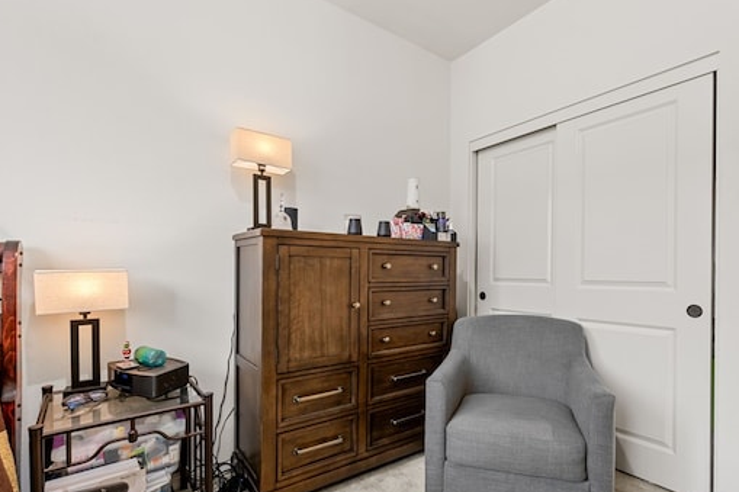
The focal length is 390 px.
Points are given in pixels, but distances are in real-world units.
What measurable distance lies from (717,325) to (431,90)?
2.37m

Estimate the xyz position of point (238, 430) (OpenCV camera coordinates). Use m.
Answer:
(-0.66, 0.96, 2.06)

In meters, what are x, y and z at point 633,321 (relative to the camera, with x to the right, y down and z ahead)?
(1.38, 0.39, 1.90)

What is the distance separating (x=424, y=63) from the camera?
302cm

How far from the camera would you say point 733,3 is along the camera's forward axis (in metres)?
1.62

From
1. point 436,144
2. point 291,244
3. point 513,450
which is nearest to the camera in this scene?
point 513,450

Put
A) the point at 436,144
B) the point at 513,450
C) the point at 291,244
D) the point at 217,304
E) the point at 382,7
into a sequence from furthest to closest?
the point at 436,144 → the point at 382,7 → the point at 217,304 → the point at 291,244 → the point at 513,450

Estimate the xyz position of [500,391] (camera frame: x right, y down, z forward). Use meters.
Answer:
(0.69, 0.76, 1.97)

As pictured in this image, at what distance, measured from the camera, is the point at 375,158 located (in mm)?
2724

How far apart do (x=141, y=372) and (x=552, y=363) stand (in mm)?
1842

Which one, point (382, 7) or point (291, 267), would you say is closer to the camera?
point (291, 267)

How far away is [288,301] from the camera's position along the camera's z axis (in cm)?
178

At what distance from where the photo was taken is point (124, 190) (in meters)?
1.93

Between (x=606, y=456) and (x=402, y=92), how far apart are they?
252 cm

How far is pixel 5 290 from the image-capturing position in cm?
153

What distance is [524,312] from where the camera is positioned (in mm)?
2490

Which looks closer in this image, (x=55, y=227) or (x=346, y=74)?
(x=55, y=227)

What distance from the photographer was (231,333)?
2.14 m

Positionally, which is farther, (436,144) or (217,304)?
(436,144)

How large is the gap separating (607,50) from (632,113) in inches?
15.7

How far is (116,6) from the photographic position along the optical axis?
1.97 m

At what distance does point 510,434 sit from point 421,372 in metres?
0.75

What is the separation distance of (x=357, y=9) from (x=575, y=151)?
5.38 ft
